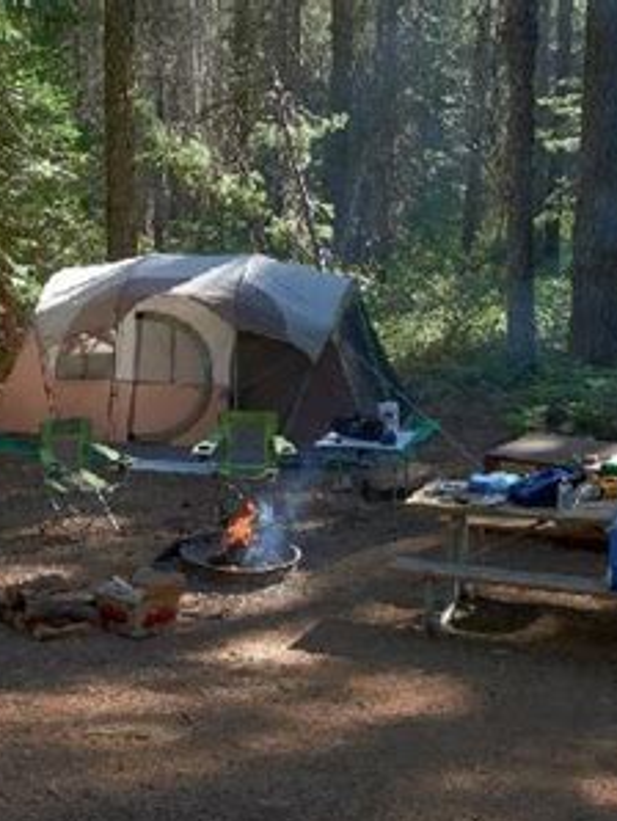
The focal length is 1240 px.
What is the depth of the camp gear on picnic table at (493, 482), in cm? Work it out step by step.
Edge pixels: (467, 483), (520, 479)
True size ≈ 30.4 cm
Apparent size = sqrt((520 - 467)^2 + (483 - 479)^2) = 53 px
Depth = focal length * true size / apparent size = 1240 * 30.4 / 53 = 711.2 cm
